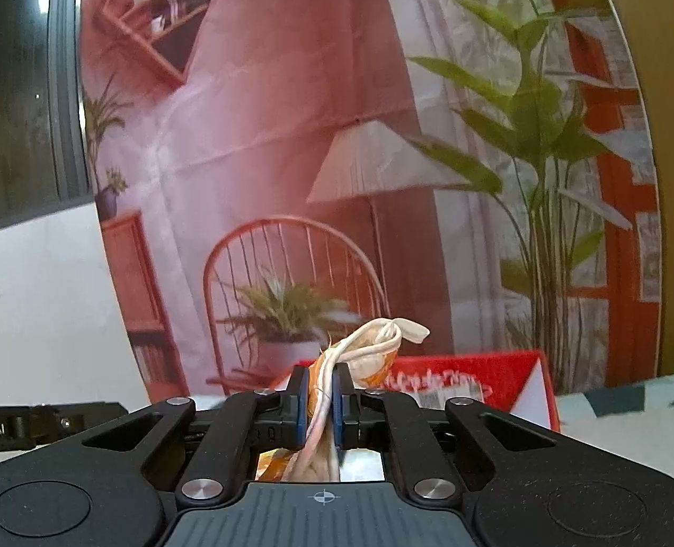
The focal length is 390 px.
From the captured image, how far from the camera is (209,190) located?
76.9 centimetres

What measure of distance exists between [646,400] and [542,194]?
13.71 inches

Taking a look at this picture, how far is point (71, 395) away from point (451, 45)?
1.348 metres

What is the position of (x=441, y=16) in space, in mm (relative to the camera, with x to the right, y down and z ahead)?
(175, -421, 532)

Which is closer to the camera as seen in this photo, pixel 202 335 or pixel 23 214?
pixel 202 335

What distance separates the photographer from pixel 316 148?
0.668m

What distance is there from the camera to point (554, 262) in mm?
565

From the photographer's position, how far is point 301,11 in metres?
0.609

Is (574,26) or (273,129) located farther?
(273,129)

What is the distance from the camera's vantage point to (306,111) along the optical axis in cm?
65.7

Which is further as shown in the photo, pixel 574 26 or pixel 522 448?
pixel 574 26

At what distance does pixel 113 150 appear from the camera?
84.6cm

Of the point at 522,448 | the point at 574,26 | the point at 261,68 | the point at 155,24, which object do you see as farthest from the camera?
the point at 155,24

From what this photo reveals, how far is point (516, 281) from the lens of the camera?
599 mm

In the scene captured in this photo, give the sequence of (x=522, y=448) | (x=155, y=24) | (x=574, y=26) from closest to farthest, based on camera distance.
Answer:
(x=522, y=448) < (x=574, y=26) < (x=155, y=24)

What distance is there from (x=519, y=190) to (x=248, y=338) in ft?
1.970

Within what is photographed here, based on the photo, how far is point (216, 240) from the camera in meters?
0.791

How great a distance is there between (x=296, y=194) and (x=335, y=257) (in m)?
0.134

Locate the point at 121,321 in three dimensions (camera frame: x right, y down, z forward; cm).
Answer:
(-67.7, 15.0, 110.7)

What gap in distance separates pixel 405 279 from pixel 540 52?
45.0cm

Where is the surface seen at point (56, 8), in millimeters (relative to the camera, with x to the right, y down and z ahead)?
(-1081, -1054, 986)

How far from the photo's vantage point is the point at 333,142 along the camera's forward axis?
25.77 inches

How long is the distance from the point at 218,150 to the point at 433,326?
1.740 feet
